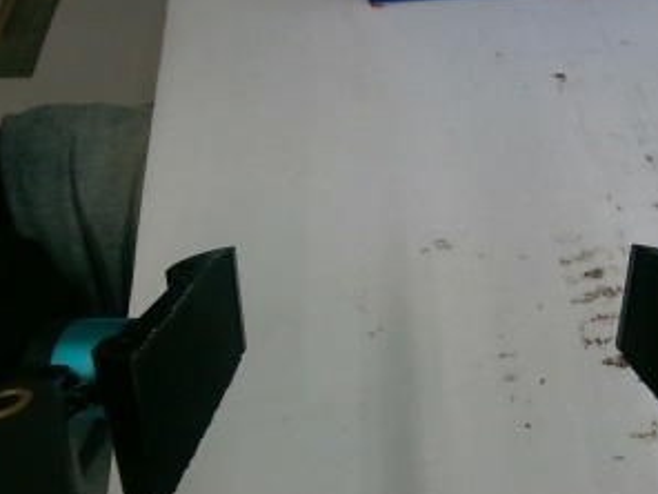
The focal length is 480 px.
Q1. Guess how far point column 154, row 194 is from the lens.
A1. 28.3 cm.

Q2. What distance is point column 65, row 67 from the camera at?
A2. 121.4 cm.

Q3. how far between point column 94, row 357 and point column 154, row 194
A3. 22.9 cm.

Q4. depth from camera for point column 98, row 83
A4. 118.4 cm.

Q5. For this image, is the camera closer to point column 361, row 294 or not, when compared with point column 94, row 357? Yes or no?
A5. No.

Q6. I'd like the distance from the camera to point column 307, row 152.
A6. 28.6 cm.

